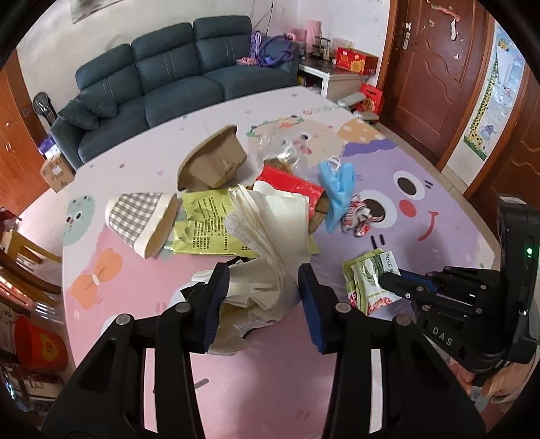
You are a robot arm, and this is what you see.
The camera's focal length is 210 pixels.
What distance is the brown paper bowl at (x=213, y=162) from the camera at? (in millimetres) ~226 millimetres
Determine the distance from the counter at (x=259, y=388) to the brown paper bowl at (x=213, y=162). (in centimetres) ~24.3 centimetres
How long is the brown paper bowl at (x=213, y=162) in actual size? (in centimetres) ~9.4 centimetres
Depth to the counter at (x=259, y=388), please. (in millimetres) ~146 millimetres
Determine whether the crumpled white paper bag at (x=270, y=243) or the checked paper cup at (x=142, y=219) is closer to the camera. the crumpled white paper bag
